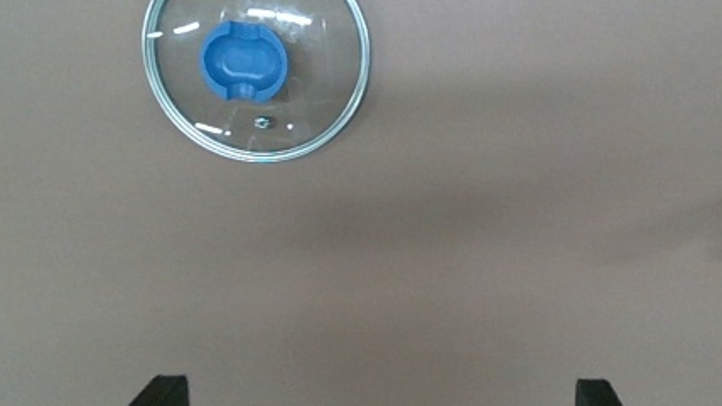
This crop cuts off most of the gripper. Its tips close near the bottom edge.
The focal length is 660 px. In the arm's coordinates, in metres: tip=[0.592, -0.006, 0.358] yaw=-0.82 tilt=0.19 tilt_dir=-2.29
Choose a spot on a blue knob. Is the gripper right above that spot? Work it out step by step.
Blue knob: at (243, 56)
Going straight down, the gripper lands at: (404, 98)
Offset right in the picture ≈ -0.110 m
Offset up in the picture ≈ 0.043 m
Picture right, in the arm's axes = (cos(yaw), sin(yaw)) = (cos(-0.82), sin(-0.82)) = (0.682, -0.731)
Picture up, in the arm's axes = (-sin(yaw), cos(yaw)) = (0.731, 0.682)
Move = offset right · picture right + offset up · picture up = -0.110 · (0.682, -0.731) + 0.043 · (0.731, 0.682) = (-0.044, 0.110) m
Target = tip + move = (0.592, -0.006) + (-0.044, 0.110) = (0.548, 0.104) m
Length of the move = √((-0.044)² + 0.110²) = 0.118 m
Lined up (within 0.02 m)? 0.118 ≥ 0.02, so no
